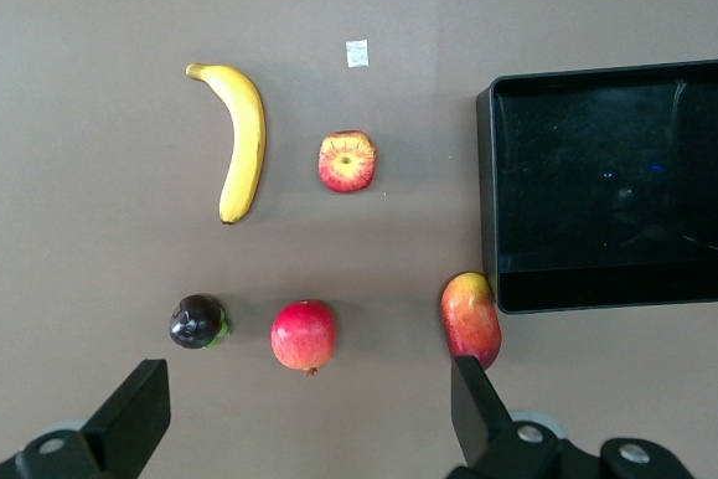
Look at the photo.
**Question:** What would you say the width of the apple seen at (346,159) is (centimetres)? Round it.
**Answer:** About 6 centimeters.

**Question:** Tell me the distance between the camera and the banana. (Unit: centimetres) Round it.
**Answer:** About 54 centimeters.

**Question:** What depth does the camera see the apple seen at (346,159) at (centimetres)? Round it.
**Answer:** About 52 centimeters.

